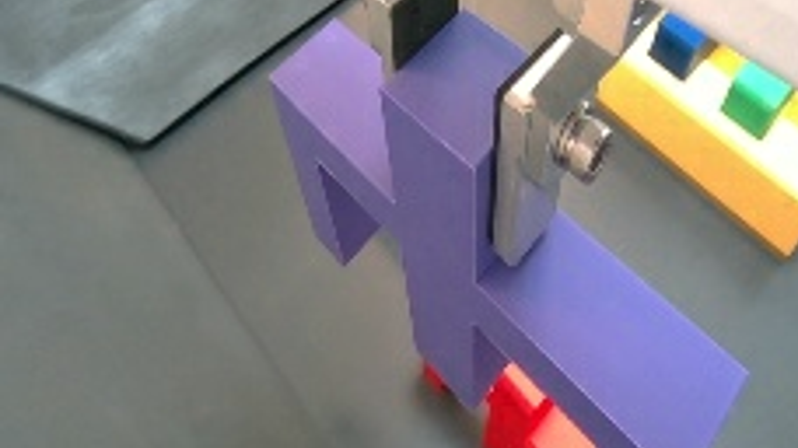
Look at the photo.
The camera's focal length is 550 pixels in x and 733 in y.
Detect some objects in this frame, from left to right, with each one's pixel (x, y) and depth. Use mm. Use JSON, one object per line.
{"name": "red plastic block", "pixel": [432, 379], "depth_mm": 412}
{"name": "blue block", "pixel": [680, 47], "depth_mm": 454}
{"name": "green block", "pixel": [757, 96], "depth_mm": 426}

